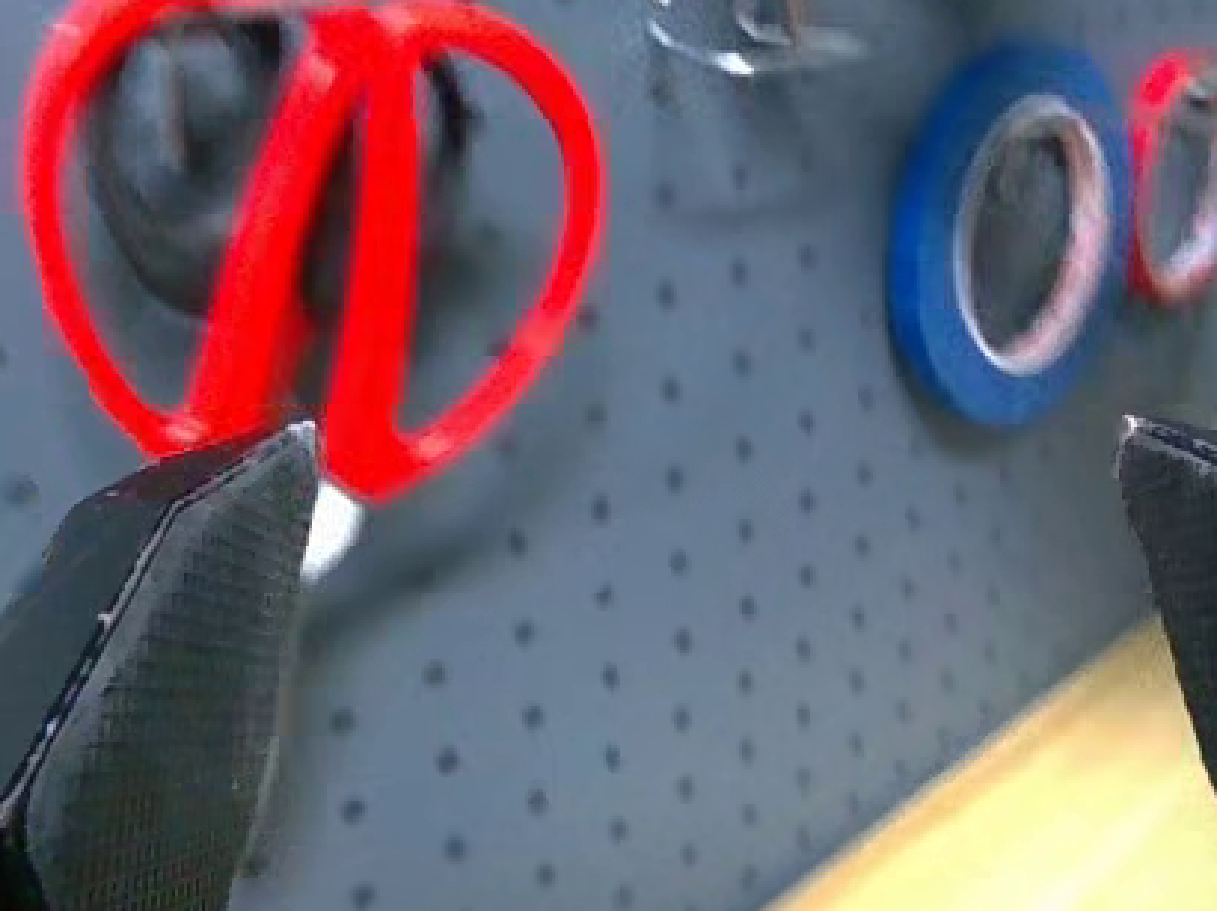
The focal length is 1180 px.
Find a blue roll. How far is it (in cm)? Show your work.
Pixel: (1010, 75)
Opposite edges: (975, 420), (1045, 47)
Size in pixels = sqrt((1045 - 975)^2 + (420 - 47)^2) = 380 px
Actual size: about 11.0 cm
Distance = focal length * actual size / size in pixels = 1180 * 11.0 / 380 = 34.2 cm
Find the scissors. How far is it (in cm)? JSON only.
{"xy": [351, 75], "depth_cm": 17.9}
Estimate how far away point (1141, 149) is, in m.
0.37
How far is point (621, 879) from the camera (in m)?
0.32
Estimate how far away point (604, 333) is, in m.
0.27
